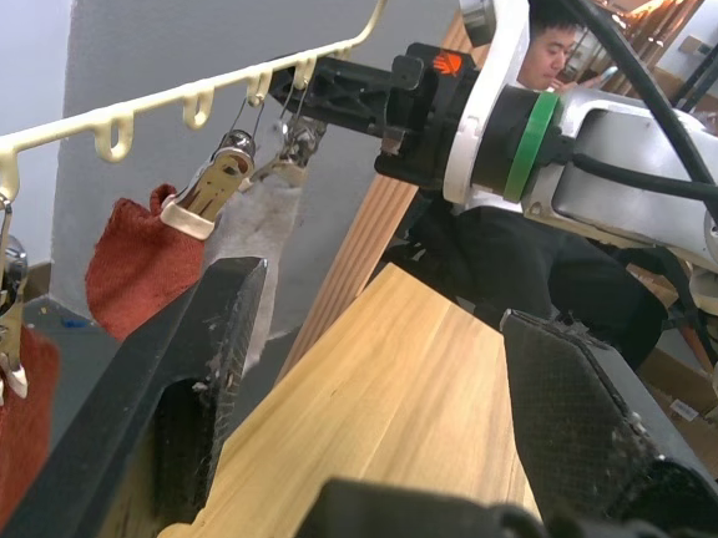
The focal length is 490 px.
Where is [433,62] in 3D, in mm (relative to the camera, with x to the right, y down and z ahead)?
(28, -77, 186)

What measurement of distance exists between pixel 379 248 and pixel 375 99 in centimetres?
37.4

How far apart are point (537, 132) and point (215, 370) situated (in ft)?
0.522

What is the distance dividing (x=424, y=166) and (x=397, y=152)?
0.041 ft

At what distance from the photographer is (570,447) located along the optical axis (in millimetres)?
76

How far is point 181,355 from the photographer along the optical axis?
2.51 inches

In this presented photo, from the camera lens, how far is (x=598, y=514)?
0.220ft

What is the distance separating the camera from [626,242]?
200 millimetres

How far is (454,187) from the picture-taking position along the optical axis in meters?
0.196

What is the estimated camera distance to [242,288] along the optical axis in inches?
3.08

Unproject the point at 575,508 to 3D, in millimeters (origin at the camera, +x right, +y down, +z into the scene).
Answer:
(32, 35, 72)

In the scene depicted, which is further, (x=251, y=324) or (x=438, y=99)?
(x=438, y=99)

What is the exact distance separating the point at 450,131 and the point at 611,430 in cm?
14.4

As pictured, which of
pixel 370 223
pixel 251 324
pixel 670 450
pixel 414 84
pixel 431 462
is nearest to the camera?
pixel 670 450

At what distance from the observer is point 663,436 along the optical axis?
0.063 meters

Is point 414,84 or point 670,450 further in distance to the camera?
point 414,84

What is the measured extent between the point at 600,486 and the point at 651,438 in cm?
1.1

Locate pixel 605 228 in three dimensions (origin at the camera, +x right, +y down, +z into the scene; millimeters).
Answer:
(96, -16, 193)

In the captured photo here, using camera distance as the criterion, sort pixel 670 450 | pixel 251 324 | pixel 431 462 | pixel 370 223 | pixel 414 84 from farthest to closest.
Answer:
pixel 370 223, pixel 431 462, pixel 414 84, pixel 251 324, pixel 670 450

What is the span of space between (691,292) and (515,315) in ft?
0.526

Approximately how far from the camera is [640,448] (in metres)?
0.062

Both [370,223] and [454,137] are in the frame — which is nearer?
[454,137]

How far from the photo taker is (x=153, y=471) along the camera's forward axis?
59 millimetres
